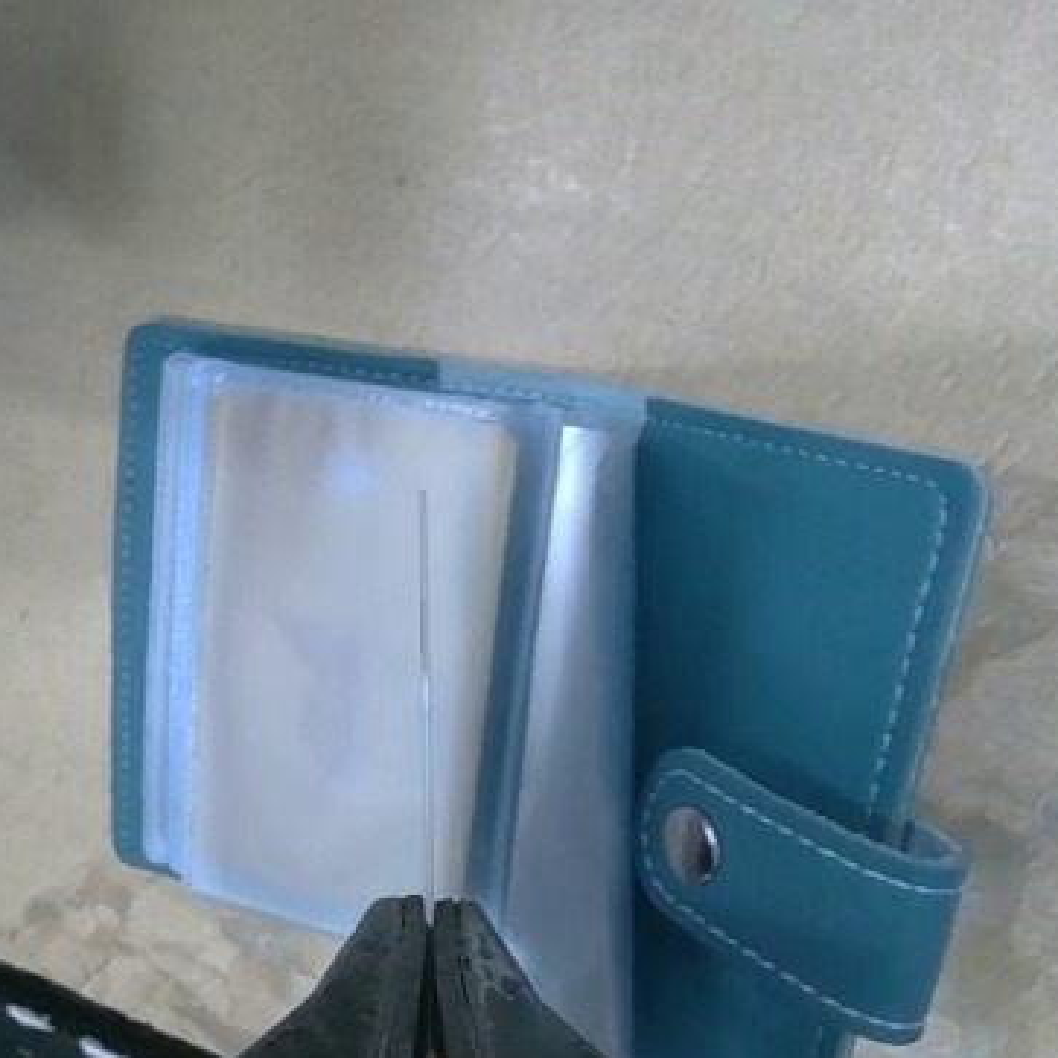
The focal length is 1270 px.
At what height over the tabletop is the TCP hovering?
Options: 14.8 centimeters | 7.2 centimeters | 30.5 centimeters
7.2 centimeters
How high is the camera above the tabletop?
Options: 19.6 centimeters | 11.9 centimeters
19.6 centimeters
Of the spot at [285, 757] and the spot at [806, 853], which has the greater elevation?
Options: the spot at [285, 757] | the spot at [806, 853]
the spot at [806, 853]
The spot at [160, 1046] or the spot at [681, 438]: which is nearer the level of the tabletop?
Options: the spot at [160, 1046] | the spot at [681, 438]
the spot at [160, 1046]
